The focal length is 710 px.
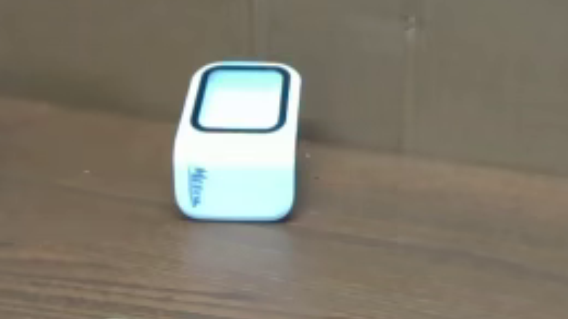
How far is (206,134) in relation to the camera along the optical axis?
0.529 meters

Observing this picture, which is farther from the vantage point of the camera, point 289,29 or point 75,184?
point 289,29

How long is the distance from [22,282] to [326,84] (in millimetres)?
319

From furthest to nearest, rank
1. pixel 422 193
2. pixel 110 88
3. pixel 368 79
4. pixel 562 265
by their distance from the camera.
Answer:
1. pixel 110 88
2. pixel 368 79
3. pixel 422 193
4. pixel 562 265

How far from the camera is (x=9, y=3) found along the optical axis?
0.778 meters

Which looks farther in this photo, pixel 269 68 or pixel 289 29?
pixel 289 29

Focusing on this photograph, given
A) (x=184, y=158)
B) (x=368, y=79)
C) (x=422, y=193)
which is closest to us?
(x=184, y=158)

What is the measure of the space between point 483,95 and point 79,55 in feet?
1.396

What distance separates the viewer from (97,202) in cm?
57.1

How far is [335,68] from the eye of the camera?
646 mm

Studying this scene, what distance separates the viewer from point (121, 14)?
28.48 inches

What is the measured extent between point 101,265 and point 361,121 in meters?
0.281

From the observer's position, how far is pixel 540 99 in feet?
1.895

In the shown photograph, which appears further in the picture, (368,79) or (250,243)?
(368,79)

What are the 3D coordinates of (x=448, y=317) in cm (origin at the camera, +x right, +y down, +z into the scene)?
(10.0, 9.5, 41.9)

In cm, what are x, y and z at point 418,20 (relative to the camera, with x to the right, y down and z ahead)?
(11.4, -11.7, 59.6)

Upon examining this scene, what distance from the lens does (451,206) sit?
551 mm

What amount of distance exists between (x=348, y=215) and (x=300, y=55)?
0.181 metres

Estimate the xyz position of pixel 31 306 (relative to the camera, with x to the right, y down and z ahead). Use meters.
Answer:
(-0.154, 0.091, 0.440)

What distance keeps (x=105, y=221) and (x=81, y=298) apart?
0.100 meters

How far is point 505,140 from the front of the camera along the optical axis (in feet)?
1.979

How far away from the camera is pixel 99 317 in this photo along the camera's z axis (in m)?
0.428

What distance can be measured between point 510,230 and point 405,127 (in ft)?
0.517
